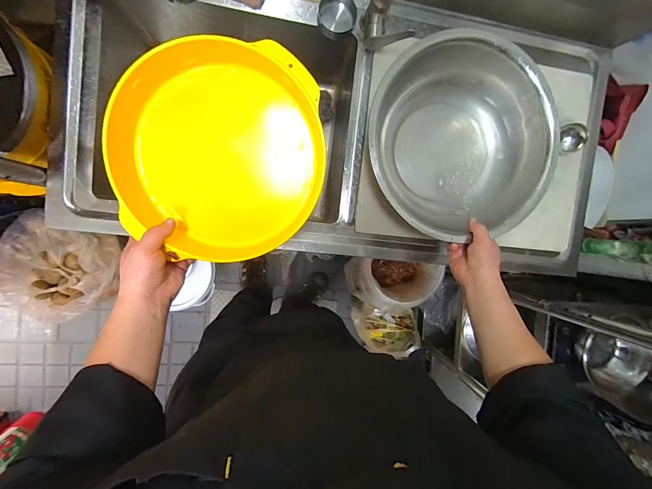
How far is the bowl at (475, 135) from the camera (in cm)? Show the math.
Edges: (463, 29), (463, 242)
Actual span ≈ 43.3 cm
Apparent span = 242 − 29 = 213 px
Focal length ≈ 290 px
Depth = focal length × actual span / apparent span = 290 × 43.3 / 213 = 59.0 cm
